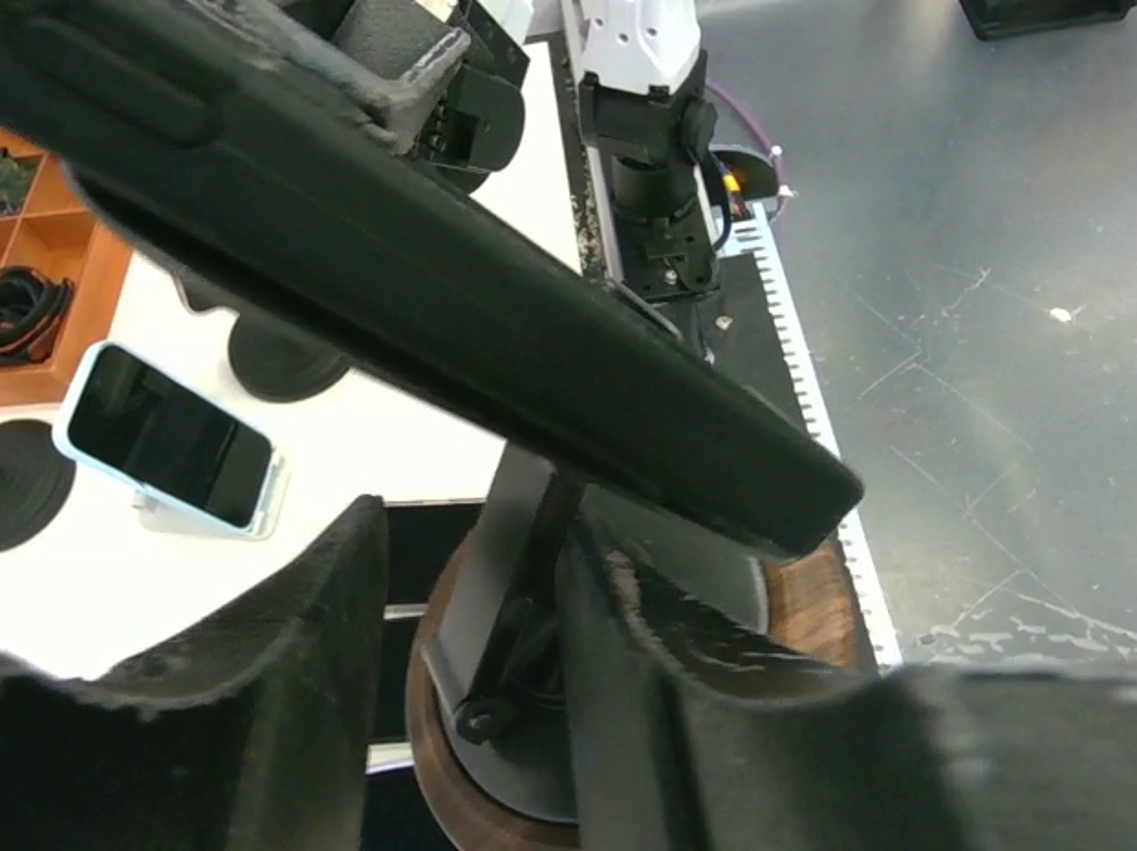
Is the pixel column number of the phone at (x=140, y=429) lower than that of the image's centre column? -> Yes
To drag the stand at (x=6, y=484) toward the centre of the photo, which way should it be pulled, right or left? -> Right
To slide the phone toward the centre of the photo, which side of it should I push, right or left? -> Left
